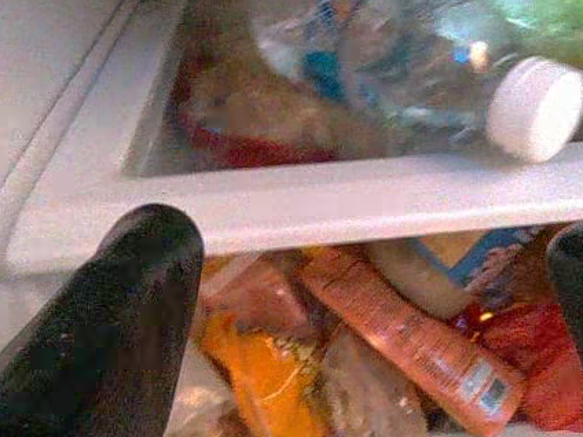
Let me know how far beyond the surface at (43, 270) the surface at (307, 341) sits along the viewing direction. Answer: 14.5 cm
